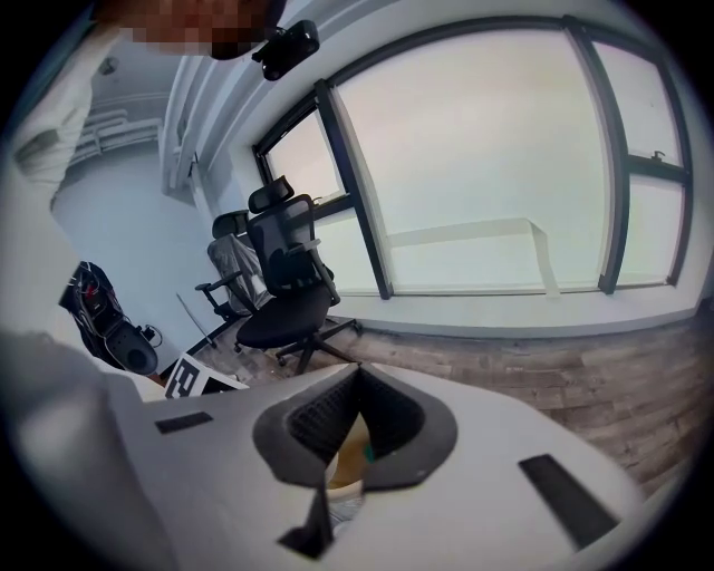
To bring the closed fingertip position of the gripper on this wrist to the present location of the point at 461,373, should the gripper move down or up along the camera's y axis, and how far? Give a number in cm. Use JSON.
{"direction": "down", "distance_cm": 40.1}

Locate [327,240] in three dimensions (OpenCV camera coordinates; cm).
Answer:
(-27.8, -35.6, 148.3)

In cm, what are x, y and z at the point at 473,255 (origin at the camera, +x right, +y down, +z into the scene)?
(74.5, -15.3, 95.9)

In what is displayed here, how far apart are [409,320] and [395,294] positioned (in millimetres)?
358

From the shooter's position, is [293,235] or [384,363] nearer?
[384,363]

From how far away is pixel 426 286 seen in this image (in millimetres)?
1236

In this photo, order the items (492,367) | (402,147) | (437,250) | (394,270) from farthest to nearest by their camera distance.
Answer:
(394,270), (437,250), (402,147), (492,367)

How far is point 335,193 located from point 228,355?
1860 mm

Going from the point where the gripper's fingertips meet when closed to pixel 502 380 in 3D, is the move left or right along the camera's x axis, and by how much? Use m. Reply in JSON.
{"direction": "right", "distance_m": 0.660}

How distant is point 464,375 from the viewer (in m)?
0.66

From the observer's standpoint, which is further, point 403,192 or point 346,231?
point 346,231

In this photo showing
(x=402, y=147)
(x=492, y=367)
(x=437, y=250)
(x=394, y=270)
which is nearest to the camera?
(x=492, y=367)

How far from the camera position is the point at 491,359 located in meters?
0.67

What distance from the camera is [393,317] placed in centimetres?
112.5

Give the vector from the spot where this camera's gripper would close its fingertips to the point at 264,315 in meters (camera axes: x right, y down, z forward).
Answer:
(-0.530, 0.151, 0.779)

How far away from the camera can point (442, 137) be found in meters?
0.72

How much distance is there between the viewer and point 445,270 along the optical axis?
1.10 metres

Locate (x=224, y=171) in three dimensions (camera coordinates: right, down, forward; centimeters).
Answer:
(-135.1, -110.0, 126.0)

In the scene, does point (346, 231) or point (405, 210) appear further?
point (346, 231)

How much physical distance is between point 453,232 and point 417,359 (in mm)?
797

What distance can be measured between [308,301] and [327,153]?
3.545 feet

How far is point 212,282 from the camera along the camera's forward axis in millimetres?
1858

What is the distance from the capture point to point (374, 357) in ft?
3.15

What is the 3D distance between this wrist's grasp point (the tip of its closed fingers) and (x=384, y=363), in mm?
915

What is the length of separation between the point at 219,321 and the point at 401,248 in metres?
2.48

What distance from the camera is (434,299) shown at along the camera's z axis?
1.15 m

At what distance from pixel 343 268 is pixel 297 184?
0.87 metres
